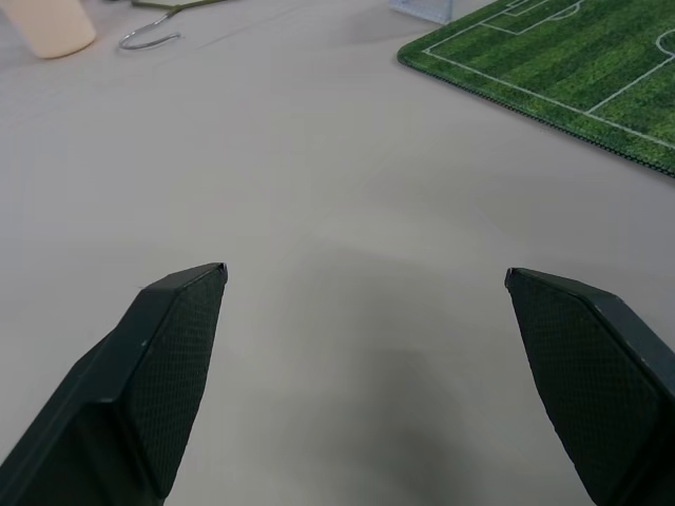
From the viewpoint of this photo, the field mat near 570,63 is 0.216 m away.
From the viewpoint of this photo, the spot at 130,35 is 0.385 m away.
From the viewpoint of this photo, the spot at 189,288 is 0.079 m away.
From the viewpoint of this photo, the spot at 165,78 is 0.304 m away.
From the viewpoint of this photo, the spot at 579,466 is 0.073 m away.
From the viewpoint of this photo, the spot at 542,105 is 0.196 m away.
